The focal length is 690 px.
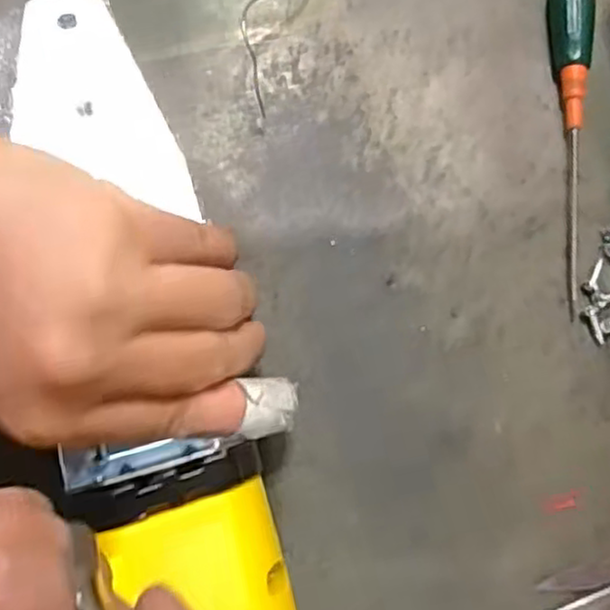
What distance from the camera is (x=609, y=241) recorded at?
27.6cm

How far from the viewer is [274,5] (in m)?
0.28

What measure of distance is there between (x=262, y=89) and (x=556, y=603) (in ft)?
0.70

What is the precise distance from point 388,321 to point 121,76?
0.455ft

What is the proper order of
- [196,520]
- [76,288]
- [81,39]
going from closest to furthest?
1. [76,288]
2. [196,520]
3. [81,39]

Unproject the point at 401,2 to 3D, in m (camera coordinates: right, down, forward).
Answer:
(0.042, -0.132, 0.284)

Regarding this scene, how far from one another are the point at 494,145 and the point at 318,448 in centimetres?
13.8

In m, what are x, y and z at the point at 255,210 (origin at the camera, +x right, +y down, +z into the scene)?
(-0.019, -0.038, 0.266)

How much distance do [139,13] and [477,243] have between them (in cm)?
16.9

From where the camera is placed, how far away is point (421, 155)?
0.910ft

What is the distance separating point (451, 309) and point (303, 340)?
2.27 inches

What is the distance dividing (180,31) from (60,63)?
58 mm

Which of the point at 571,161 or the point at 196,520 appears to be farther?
the point at 571,161

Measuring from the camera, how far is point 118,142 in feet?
0.80

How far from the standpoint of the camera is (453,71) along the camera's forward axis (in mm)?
283

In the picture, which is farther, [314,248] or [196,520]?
[314,248]

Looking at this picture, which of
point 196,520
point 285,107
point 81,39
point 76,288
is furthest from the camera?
point 285,107

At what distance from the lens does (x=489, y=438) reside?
26.6cm

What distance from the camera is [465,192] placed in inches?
10.86

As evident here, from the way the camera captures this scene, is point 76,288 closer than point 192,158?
Yes

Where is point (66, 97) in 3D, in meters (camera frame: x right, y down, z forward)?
(-0.087, -0.076, 0.238)

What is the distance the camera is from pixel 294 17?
27.9 centimetres

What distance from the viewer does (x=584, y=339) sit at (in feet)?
0.89
